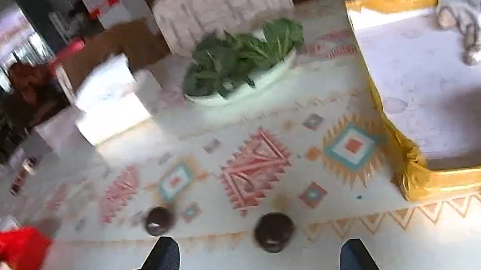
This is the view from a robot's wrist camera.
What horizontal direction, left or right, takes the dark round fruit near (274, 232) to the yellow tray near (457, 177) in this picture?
right
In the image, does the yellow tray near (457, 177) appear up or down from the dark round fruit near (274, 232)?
up
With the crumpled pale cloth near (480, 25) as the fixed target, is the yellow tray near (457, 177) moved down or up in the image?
up
